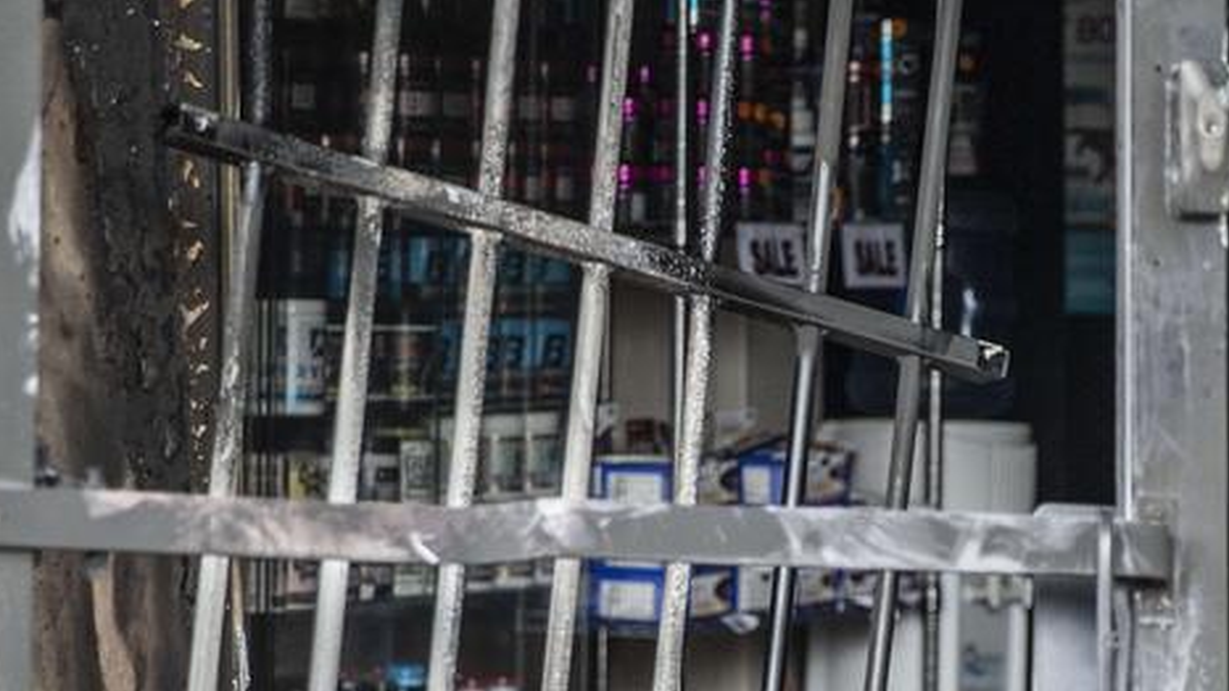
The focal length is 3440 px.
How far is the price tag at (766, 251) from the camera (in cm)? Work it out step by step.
Edge pixels: (734, 250), (805, 250)
True span ≈ 14.9 cm
Span in pixels = 805 - 734 = 71 px
Distance = focal length * true span / span in pixels = 3440 * 14.9 / 71 = 721.9 cm
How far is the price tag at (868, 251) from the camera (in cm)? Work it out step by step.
Edge pixels: (873, 220), (873, 291)
True span ≈ 15.4 cm
Span in pixels = 291 - 220 = 71 px
Distance = focal length * true span / span in pixels = 3440 * 15.4 / 71 = 746.1 cm
